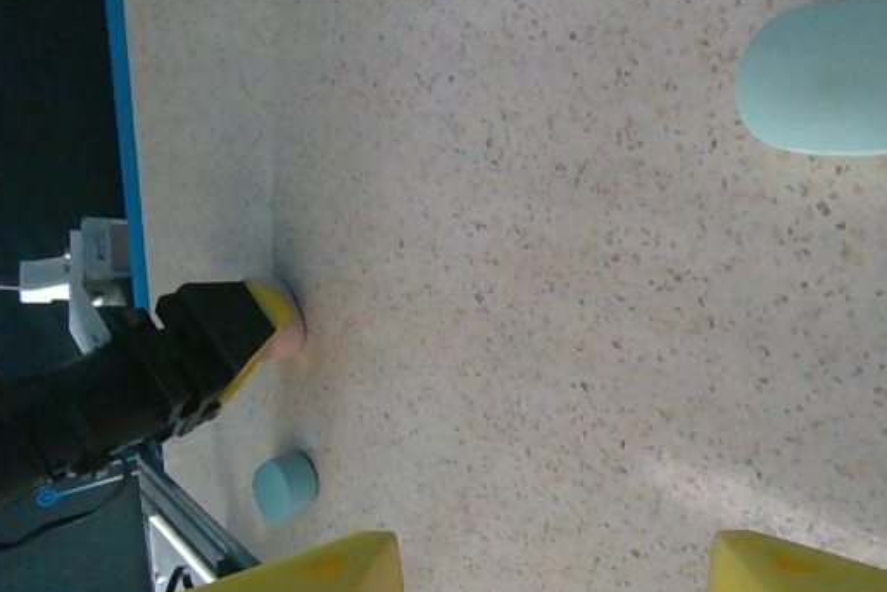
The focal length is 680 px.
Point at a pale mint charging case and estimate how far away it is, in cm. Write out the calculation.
Location: (846, 78)
Edge pixels: (852, 0), (852, 156)
Size in the image = 156 - 0 = 156 px
Physical size ≈ 4.0 cm
Depth = focal length * physical size / size in the image = 680 * 4.0 / 156 = 17.4 cm
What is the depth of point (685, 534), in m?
0.27
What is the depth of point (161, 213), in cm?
58.8
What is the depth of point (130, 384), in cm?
35.4
